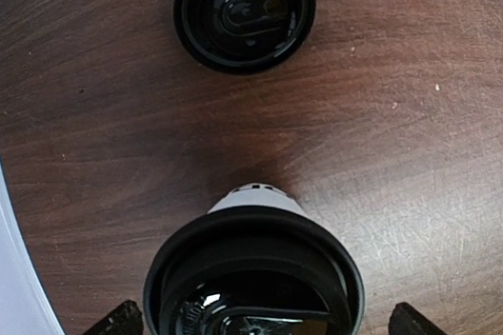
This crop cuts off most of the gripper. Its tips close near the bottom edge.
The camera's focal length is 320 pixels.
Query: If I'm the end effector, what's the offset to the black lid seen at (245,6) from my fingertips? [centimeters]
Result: left: 1.4, up: 9.8 and forward: 16.0
